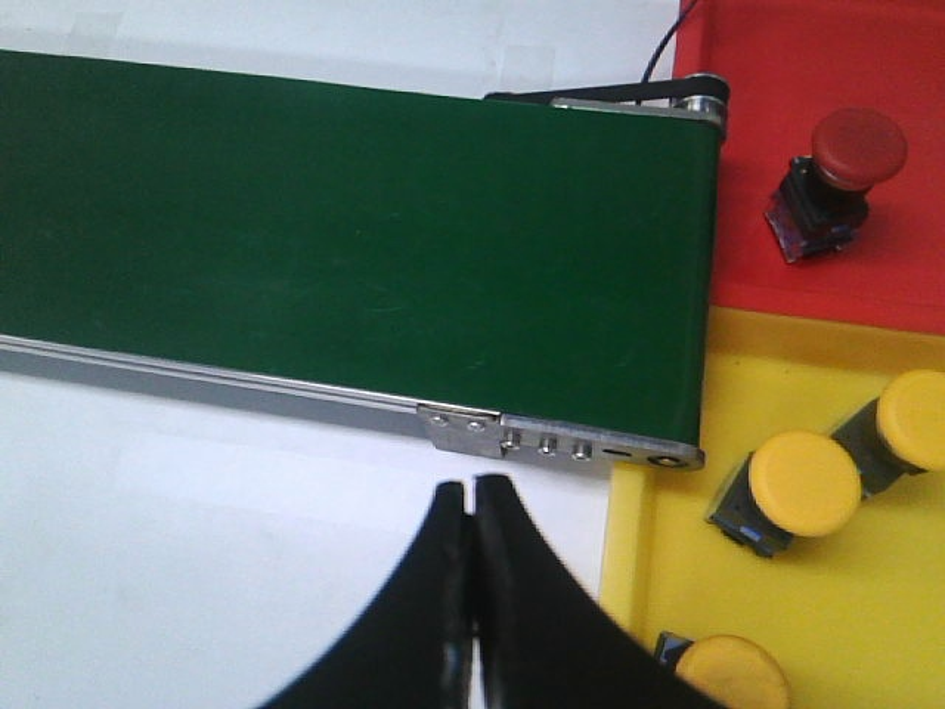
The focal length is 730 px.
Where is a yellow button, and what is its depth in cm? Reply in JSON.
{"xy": [802, 473], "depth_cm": 26.5}
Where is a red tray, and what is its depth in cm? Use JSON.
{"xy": [799, 59], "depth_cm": 42.5}
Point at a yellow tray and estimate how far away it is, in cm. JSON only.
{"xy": [845, 606], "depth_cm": 31.5}
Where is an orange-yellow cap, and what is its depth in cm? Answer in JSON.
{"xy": [724, 665], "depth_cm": 24.4}
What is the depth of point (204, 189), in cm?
33.8
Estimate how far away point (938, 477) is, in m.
0.332
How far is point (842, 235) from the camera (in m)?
0.353
